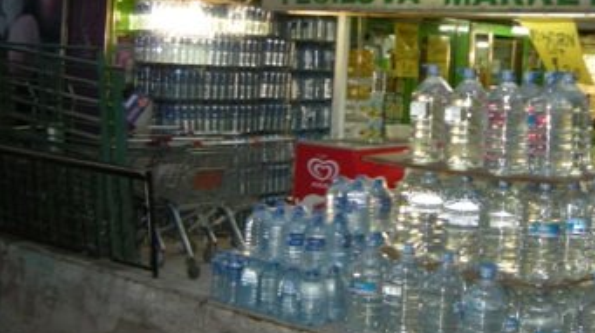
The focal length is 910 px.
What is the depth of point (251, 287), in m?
6.457
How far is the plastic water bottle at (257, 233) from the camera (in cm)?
660.2
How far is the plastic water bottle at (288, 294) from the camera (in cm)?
620.9
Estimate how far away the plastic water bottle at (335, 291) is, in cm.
620.7
